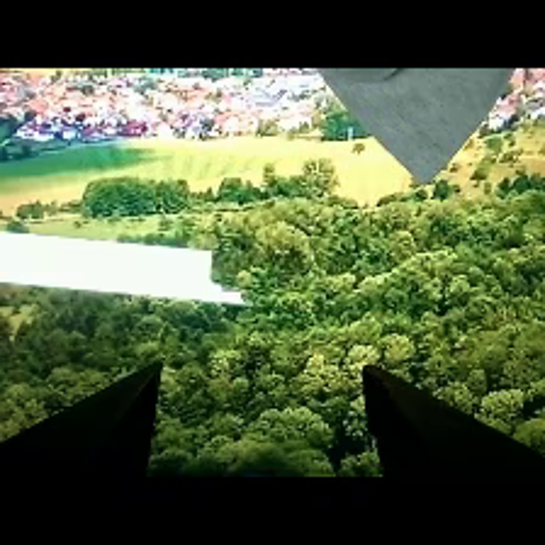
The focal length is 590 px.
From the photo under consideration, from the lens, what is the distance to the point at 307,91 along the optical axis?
31.9 centimetres
